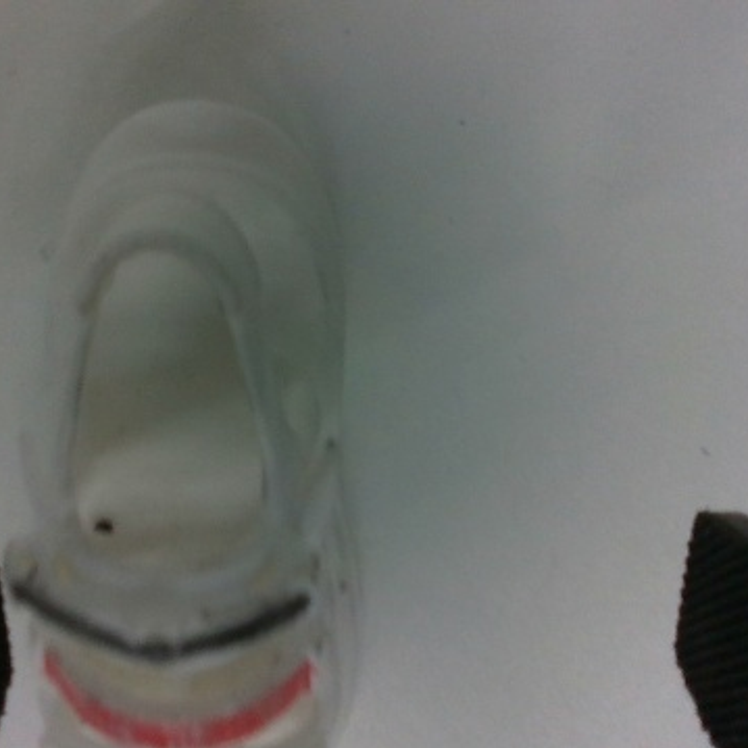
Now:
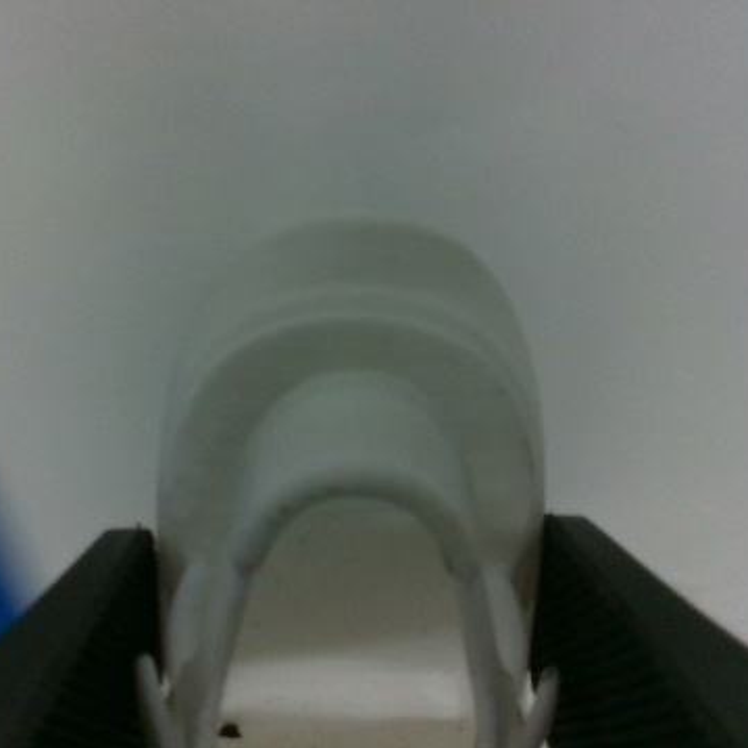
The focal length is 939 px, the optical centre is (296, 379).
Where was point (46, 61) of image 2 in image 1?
out of view
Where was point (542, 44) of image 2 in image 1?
out of view
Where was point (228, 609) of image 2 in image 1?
moved
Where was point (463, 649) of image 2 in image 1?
moved
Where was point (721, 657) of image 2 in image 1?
on the gripper
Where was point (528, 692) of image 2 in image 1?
moved
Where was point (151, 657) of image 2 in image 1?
on the gripper
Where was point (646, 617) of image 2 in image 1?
on the gripper
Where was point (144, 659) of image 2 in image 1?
on the gripper
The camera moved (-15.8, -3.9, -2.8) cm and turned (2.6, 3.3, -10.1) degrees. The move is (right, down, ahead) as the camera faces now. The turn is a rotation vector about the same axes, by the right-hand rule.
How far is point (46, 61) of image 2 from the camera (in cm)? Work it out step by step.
Same point in image 1: out of view, so can't triangulate
Estimated depth ≈ 17.2 cm
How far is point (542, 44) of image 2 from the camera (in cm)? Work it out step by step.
Same point in image 1: out of view, so can't triangulate
Estimated depth ≈ 17.1 cm
